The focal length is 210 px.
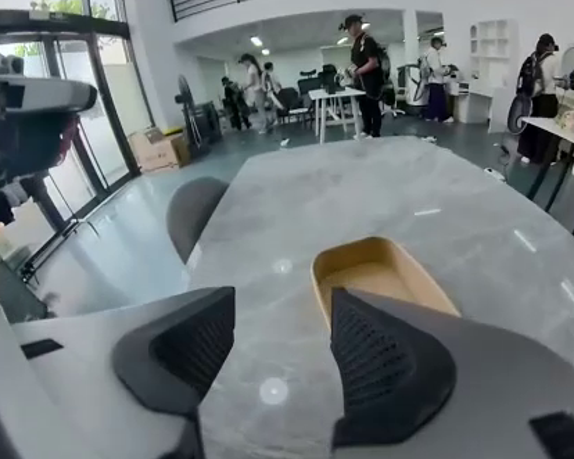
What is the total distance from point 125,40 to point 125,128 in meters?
1.677

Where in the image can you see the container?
(372, 271)

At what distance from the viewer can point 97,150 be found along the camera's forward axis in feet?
7.026

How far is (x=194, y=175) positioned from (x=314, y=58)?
16.820 ft

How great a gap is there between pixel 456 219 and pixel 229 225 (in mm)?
411

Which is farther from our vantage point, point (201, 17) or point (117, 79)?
point (201, 17)

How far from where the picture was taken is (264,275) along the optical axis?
29.4cm

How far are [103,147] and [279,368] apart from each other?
3.522 m

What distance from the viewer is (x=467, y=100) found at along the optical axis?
7.920 feet

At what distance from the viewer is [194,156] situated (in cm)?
329.7

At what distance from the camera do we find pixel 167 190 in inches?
91.20

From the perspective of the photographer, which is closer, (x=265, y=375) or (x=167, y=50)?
(x=265, y=375)

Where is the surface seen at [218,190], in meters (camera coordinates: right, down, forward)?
(-0.180, -0.098, 0.523)

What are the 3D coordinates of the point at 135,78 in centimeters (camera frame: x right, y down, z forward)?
(-273.6, -254.5, 257.0)

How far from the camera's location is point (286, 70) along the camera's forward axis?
4926 millimetres

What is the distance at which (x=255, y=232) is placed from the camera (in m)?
0.370

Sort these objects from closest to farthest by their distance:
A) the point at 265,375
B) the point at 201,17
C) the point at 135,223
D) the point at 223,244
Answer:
1. the point at 265,375
2. the point at 223,244
3. the point at 135,223
4. the point at 201,17

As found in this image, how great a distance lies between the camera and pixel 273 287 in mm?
276
